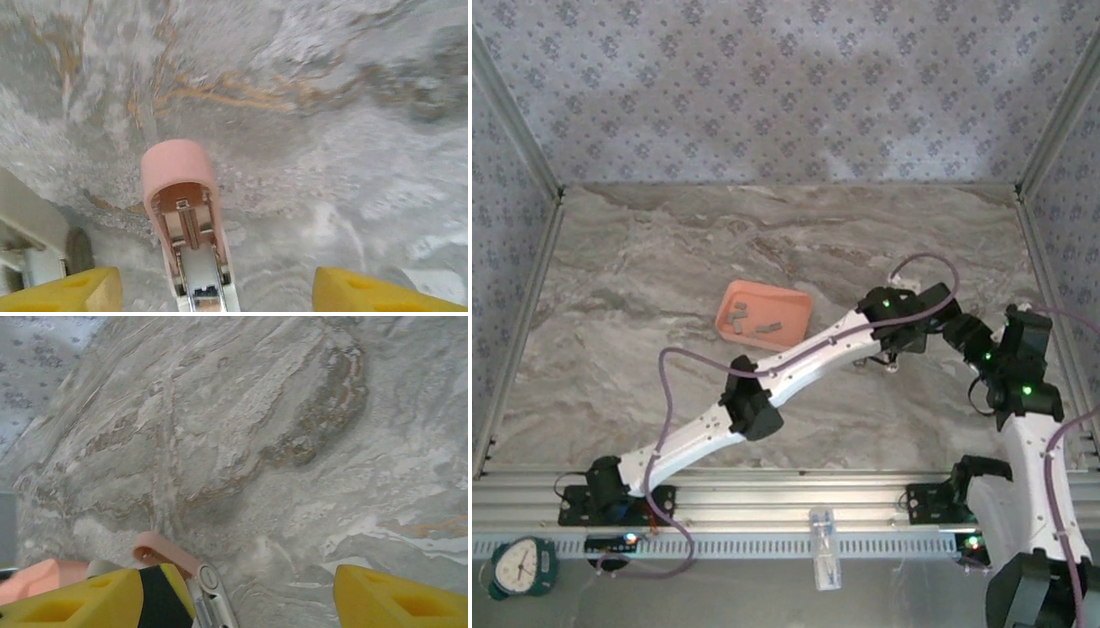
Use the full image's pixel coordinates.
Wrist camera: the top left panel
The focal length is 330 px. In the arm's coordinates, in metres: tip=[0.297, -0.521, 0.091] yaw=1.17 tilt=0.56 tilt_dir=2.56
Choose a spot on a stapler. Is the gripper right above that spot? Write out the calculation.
Stapler: at (190, 237)
Spot straight below the gripper: (204, 257)
Gap right in the image: about -0.006 m
Gap up in the image: about 0.009 m
Image right, in the arm's axes = (cos(yaw), sin(yaw)) = (cos(1.17), sin(1.17)) = (0.390, 0.921)
Image up, in the arm's axes = (-sin(yaw), cos(yaw)) = (-0.921, 0.390)
Move = gap right * image right + gap up * image up = -0.006 * (0.390, 0.921) + 0.009 * (-0.921, 0.390) = (-0.011, -0.002) m
New position = tip + move = (0.297, -0.521) + (-0.011, -0.002) = (0.286, -0.523) m
Distance to move = sqrt((-0.011)^2 + (-0.002)^2) = 0.011 m
Lined up (within 0.02 m)? 0.011 < 0.02, so yes
